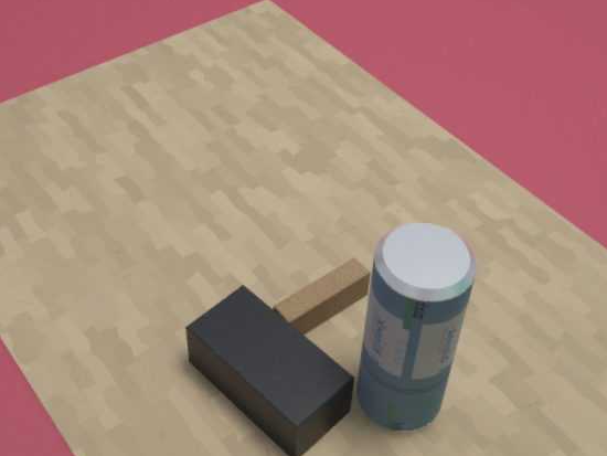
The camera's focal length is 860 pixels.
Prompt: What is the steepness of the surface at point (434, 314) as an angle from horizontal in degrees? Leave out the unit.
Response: 90

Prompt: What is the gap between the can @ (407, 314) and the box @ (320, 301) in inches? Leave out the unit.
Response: 2

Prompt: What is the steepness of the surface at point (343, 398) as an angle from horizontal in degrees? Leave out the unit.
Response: 90

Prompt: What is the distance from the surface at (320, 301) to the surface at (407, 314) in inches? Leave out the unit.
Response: 5

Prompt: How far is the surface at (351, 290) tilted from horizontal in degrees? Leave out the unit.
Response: 89

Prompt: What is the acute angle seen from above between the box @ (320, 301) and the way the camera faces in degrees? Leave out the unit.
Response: 50

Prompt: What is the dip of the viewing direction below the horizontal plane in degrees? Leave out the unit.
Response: 47

